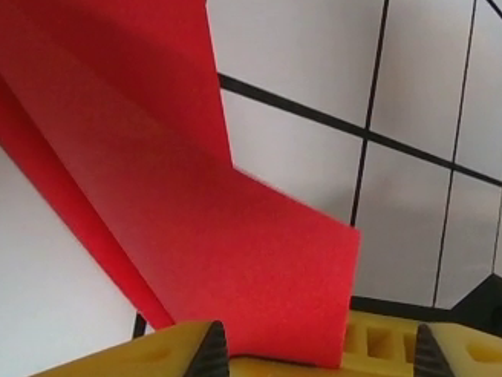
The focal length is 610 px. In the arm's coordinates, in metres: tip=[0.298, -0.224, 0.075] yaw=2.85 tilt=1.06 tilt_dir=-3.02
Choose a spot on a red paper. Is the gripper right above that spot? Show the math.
Red paper: pixel (167, 206)
Going straight down, the gripper lands at: (58, 273)
Gap right in the picture: about 0.012 m
Gap up in the picture: about 0.015 m
Picture right, in the arm's axes = (cos(yaw), sin(yaw)) = (cos(2.85), sin(2.85)) = (-0.958, 0.287)
Picture up, in the arm's axes = (-sin(yaw), cos(yaw)) = (-0.287, -0.958)
Move = gap right * picture right + gap up * picture up = 0.012 * (-0.958, 0.287) + 0.015 * (-0.287, -0.958) = (-0.016, -0.011) m
Goal = tip + move = (0.298, -0.224) + (-0.016, -0.011) = (0.282, -0.235) m
Length of the move = sqrt((-0.016)^2 + (-0.011)^2) = 0.019 m
Lined up (within 0.02 m)? 0.019 < 0.02, so yes
